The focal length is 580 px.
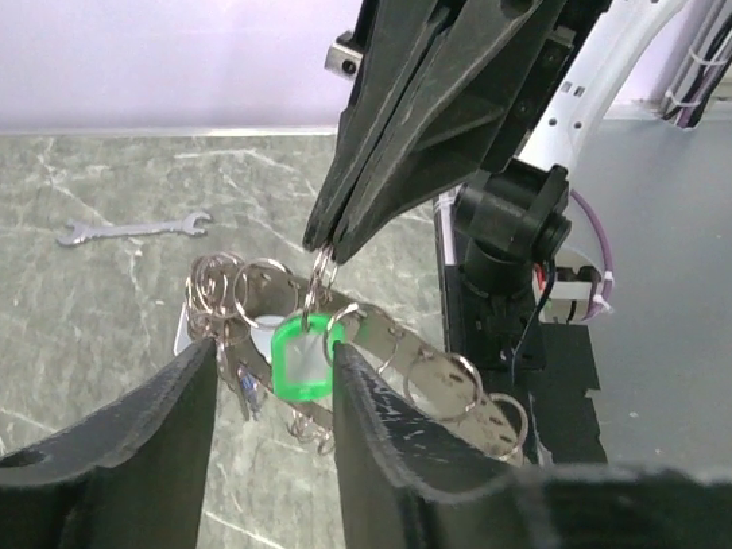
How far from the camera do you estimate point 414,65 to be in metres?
0.158

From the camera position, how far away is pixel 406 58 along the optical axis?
15.8cm

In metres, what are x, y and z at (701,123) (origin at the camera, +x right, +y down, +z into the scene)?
(0.400, -0.181, 0.748)

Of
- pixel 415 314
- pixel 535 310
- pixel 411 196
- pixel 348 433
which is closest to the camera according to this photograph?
pixel 348 433

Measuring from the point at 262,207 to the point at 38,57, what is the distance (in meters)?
0.362

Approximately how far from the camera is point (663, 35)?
70.6 centimetres

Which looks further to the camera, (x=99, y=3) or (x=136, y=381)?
(x=99, y=3)

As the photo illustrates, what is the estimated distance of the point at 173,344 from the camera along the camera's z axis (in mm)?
538

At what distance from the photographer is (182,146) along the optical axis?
71.4 centimetres

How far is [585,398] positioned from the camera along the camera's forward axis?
0.515m

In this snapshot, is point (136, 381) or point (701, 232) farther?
point (701, 232)

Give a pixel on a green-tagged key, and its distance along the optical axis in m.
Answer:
[299, 366], 0.168 m

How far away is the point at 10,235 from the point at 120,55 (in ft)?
0.863

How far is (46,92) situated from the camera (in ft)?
2.417

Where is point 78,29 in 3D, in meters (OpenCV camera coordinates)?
(-0.348, -0.298, 0.670)

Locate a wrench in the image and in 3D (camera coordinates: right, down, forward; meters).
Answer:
(134,231), at (-0.259, -0.048, 0.624)

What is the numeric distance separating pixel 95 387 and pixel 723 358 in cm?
56.3

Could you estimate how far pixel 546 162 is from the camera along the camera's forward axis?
18.54 inches

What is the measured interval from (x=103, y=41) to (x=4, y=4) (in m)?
0.116
